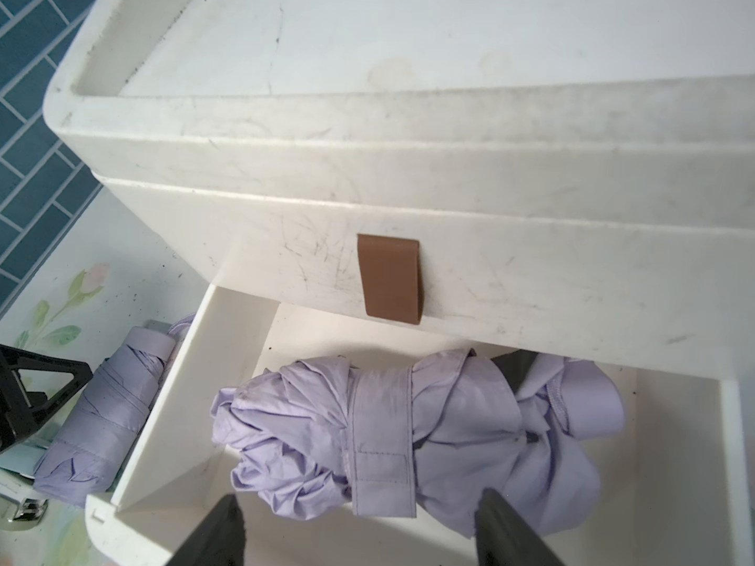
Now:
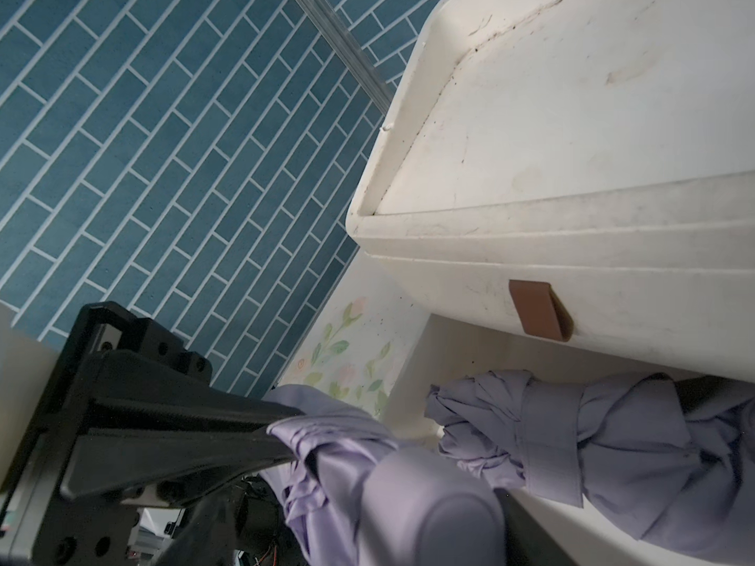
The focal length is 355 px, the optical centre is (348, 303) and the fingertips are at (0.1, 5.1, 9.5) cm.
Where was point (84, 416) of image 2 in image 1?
out of view
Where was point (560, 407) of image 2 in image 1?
[390, 402]
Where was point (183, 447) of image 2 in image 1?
out of view
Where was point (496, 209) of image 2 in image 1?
[360, 101]
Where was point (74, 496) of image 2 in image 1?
out of view
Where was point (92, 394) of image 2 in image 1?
out of view
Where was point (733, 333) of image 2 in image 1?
[600, 312]
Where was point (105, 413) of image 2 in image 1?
out of view
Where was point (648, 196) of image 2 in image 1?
[623, 98]
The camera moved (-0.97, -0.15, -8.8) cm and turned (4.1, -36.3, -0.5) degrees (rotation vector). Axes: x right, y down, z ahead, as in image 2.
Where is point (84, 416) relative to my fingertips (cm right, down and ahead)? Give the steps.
Same point in image 1: out of view, so can't triangulate
Depth by eye ~ 12.1 cm
Right of the camera ~ -9.0 cm
Down from the camera ~ 3.6 cm
Offset = (right, down, depth) - fingertips = (-9.0, 3.6, 12.1) - (0.1, 5.1, 9.5) = (-9.1, -1.5, 2.6) cm
Would the fingertips close on that exact spot? no
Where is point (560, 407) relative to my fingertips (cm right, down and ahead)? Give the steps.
Same point in image 1: (390, 402)
Lens distortion: small
With the camera's turn undone = (390, 402) rotated by (-4.1, 36.3, 0.5) degrees = (684, 475)
Disparity in x = 684 - 560 = 124 px
Pixels from centre = 684 - 348 = 336 px
Depth = (focal length * move right - pixels from centre * move ahead) / disparity = (355 * (-0.97) - 336 * (-8.8)) / 124 = (-344.35 - (-2956.8)) / 124 = 2612.45 / 124 = 21.1 cm
Right of the camera ~ 12.6 cm
Down from the camera ~ 5.7 cm
Offset = (right, down, depth) - fingertips = (12.6, 5.7, 21.1) - (0.1, 5.1, 9.5) = (12.5, 0.6, 11.6) cm
Would the fingertips close on that exact spot? no
